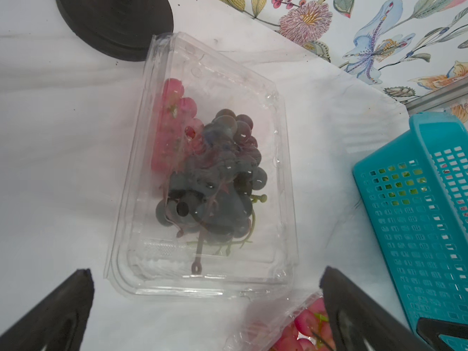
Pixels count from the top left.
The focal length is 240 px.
How far left or right of the fingertips is the mic stand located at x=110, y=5?

89 millimeters to the left

Based on the hand-eye camera, up or down to aim at the mic stand?

Up

What's the range from the camera to the mic stand?

About 216 millimeters

